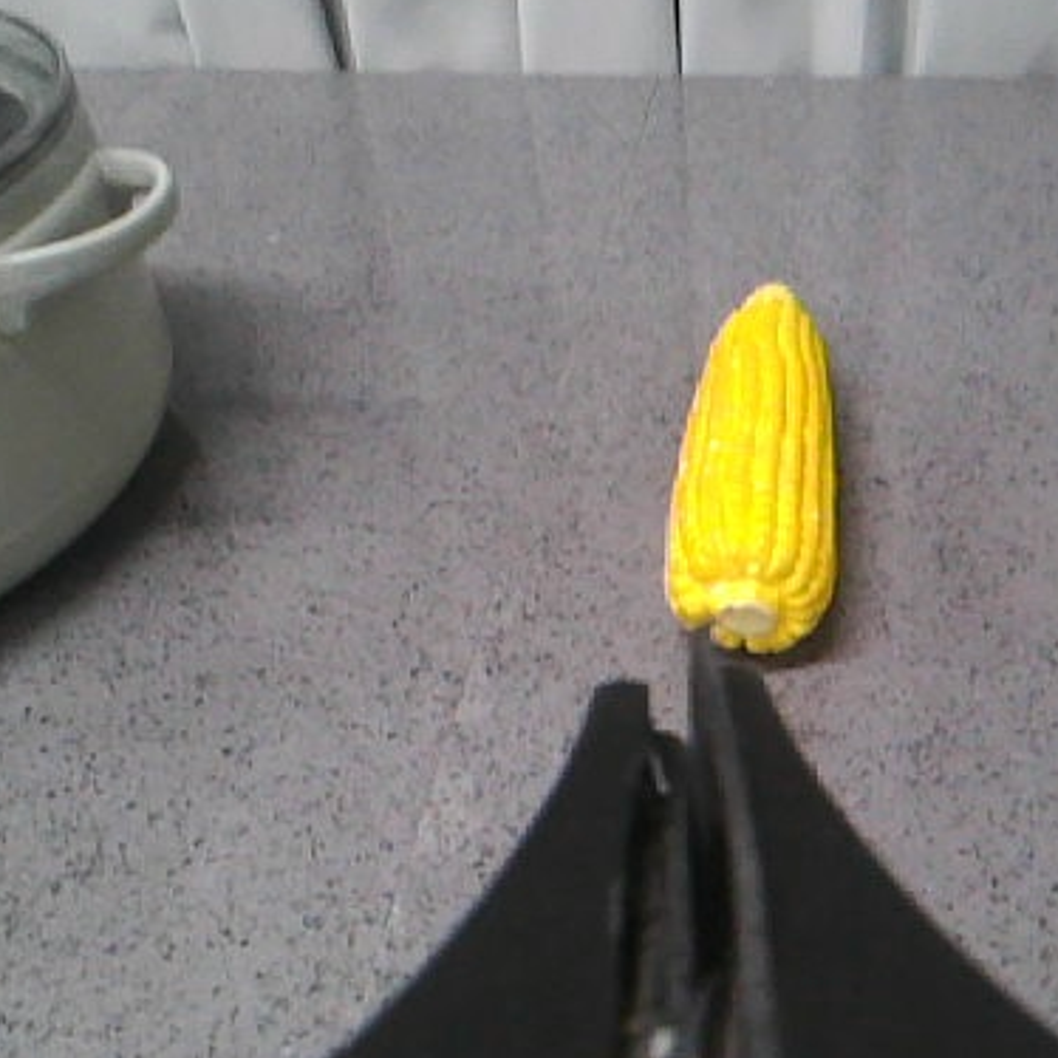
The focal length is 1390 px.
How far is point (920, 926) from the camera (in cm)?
7.7
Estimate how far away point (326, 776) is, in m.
0.393
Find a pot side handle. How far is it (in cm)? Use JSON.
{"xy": [52, 253], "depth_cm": 39.2}
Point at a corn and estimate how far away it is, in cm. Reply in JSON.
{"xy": [751, 561], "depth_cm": 39.9}
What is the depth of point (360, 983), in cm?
34.1
